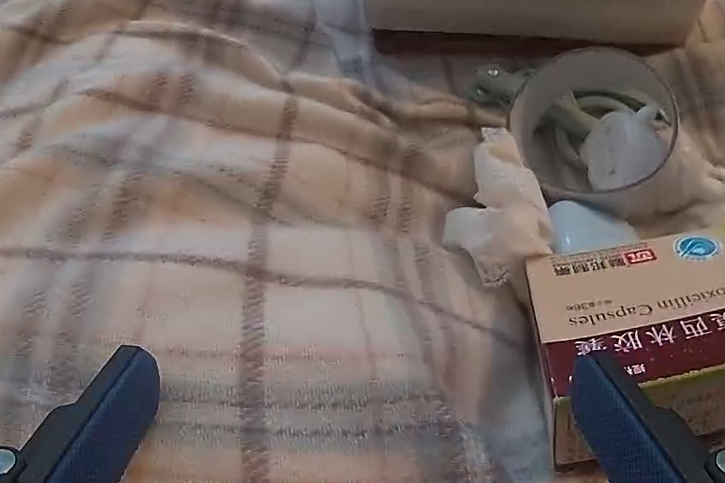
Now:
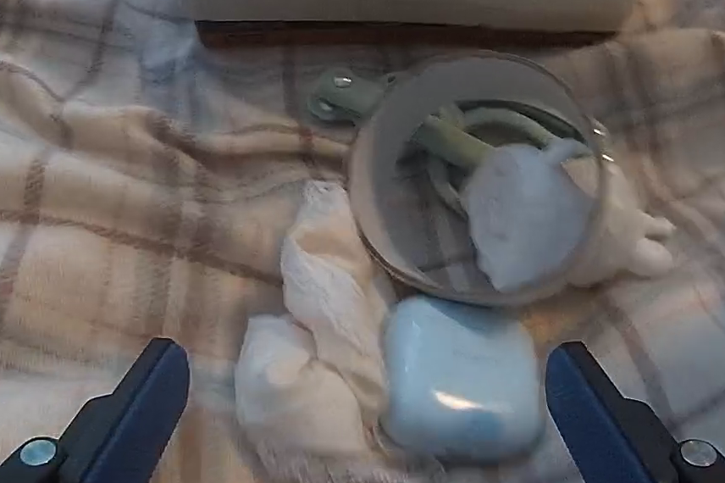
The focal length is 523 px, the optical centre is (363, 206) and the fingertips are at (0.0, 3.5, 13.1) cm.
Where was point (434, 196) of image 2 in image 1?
[560, 156]
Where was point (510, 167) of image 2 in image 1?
[615, 124]
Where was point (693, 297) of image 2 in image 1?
out of view
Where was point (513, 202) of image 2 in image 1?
[619, 145]
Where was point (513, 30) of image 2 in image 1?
[606, 43]
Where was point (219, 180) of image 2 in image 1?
[409, 135]
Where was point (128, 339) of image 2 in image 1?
[363, 217]
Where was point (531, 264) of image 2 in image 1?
[634, 175]
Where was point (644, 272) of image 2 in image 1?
[709, 198]
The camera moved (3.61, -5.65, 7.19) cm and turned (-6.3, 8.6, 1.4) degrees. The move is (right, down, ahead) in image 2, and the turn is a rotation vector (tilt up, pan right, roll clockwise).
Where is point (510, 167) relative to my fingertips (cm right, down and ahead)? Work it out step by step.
Match in image 1: (615, 124)
Lens distortion: too large to triangulate
Depth by eye ≈ 16.3 cm
Right of the camera = (x − centre x) × depth ÷ focal length = (510 − 363) × 16.3 ÷ 523 = 4.6 cm
Down from the camera = (y − centre y) × depth ÷ focal length = (167 − 206) × 16.3 ÷ 523 = -1.2 cm
Offset = (right, down, depth) − fingertips = (4.6, -1.2, 16.3) − (0.0, 3.5, 13.1) = (4.6, -4.7, 3.2) cm
Between the fingers? no
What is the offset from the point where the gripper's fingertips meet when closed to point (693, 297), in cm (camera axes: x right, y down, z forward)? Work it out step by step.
Match in image 1: out of view, so can't triangulate
Depth by eye ≈ 14.6 cm
Right of the camera ≈ 10.9 cm
Down from the camera ≈ 3.0 cm
Offset = (right, down, depth) − fingertips = (10.9, 3.0, 14.6) − (0.0, 3.5, 13.1) = (10.9, -0.5, 1.5) cm
Between the fingers? no
